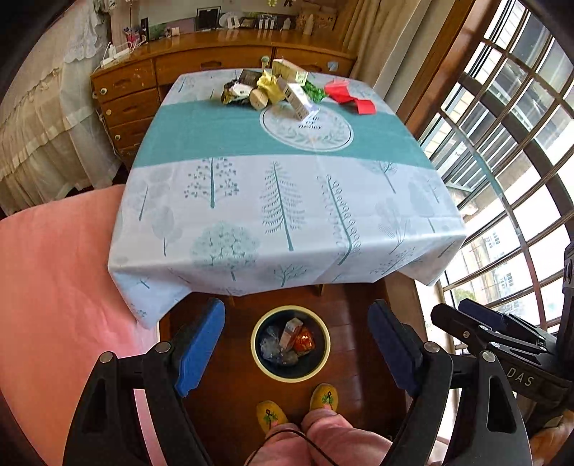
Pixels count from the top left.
Question: How much depth separates the white box near (x=298, y=100) from the small carton near (x=289, y=331)?
Answer: 13.3 inches.

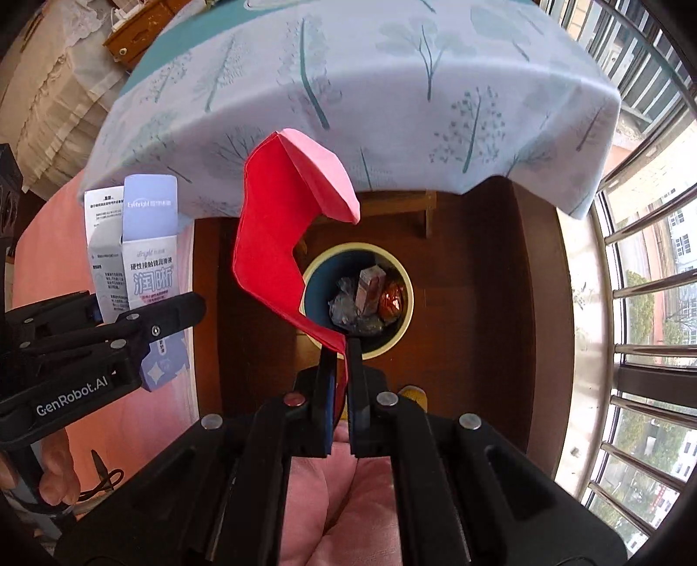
Question: How much depth separates pixel (x=353, y=439) from the bin near (x=402, y=322)?
Answer: 17.2 inches.

